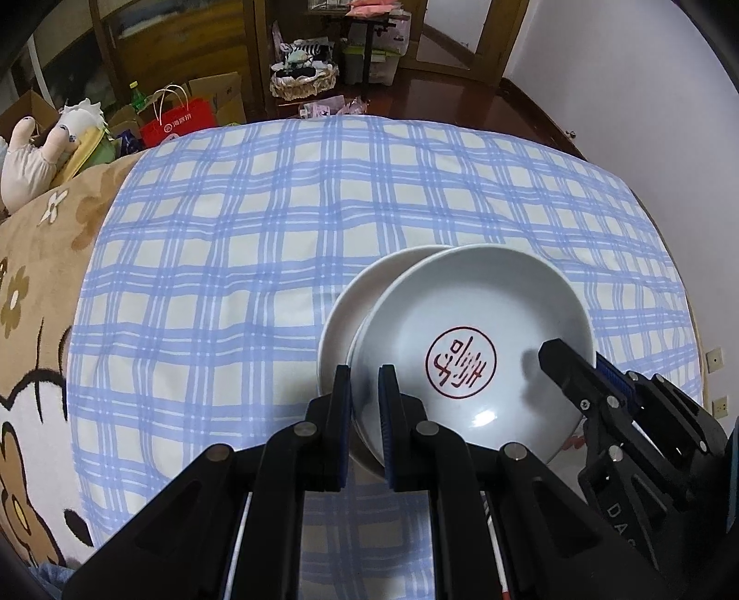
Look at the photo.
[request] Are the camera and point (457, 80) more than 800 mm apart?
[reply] Yes
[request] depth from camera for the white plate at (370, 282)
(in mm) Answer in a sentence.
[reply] The picture puts the white plate at (370, 282) at a depth of 164 mm.
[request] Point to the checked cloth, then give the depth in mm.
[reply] (231, 277), 212 mm
